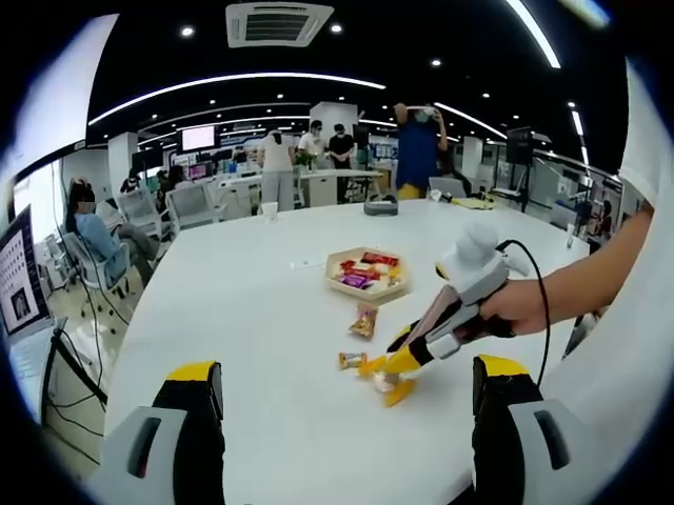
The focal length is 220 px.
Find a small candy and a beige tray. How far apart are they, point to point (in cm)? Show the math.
Small candy: pixel (350, 360), depth ≈ 30.6 cm
Beige tray: pixel (335, 258), depth ≈ 57.0 cm
Difference in the image plane ≈ 15.4 cm
Depth difference = 57.0 − 30.6 = 26.4 cm
Straight-line distance = √(difference in the image plane² + depth difference²) = √(15.4² + 26.4²) = 30.6 cm
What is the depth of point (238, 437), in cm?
18.5
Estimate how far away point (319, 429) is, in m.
0.211
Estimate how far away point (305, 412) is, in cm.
23.2
